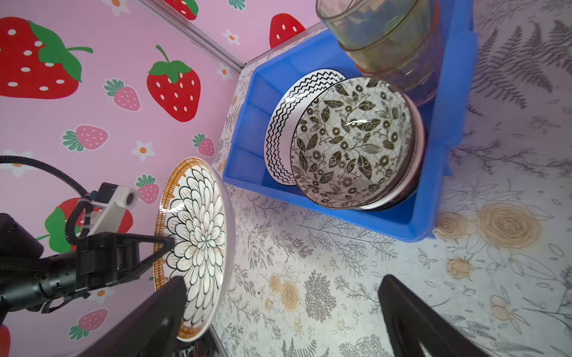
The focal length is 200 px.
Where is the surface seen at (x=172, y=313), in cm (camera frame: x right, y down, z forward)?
(-4.6, 5.5, 8.4)

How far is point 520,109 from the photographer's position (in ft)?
0.654

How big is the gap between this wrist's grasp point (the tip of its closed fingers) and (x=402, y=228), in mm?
117

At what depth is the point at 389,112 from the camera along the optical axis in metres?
0.191

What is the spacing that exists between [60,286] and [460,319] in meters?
0.471

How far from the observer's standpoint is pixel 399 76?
212 mm

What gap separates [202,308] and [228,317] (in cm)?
24.6

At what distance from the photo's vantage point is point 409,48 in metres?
0.190

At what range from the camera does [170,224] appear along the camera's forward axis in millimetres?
323

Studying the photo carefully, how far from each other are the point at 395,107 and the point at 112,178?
0.760 meters

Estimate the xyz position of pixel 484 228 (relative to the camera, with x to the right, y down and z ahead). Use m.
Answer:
(0.197, 0.050, 0.195)

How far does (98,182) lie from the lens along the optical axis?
594 millimetres

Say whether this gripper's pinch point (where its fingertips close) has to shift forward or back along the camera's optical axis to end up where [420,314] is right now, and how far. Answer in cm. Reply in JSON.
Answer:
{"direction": "back", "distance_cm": 2.6}

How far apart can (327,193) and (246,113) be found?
0.289 m

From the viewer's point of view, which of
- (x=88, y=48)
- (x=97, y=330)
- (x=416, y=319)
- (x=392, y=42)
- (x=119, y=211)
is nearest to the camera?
(x=416, y=319)

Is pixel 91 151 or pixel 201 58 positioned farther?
pixel 201 58

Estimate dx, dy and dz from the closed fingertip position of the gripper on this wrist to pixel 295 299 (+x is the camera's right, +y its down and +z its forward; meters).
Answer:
(0.022, 0.143, 0.236)

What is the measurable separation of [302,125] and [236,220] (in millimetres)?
365

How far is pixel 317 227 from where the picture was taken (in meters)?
0.336

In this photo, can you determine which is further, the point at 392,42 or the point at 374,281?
the point at 374,281

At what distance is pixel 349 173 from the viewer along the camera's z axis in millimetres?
223

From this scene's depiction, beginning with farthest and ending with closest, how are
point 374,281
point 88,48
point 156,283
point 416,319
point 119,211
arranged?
point 88,48, point 119,211, point 156,283, point 374,281, point 416,319

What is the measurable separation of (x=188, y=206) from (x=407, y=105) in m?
0.310

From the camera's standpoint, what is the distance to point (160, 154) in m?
0.687

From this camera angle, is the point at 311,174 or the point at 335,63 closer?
the point at 311,174

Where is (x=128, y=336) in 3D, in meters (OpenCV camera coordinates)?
(-0.048, 0.047, 0.062)

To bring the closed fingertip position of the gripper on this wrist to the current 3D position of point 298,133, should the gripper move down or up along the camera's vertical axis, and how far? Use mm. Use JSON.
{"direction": "up", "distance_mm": 93}
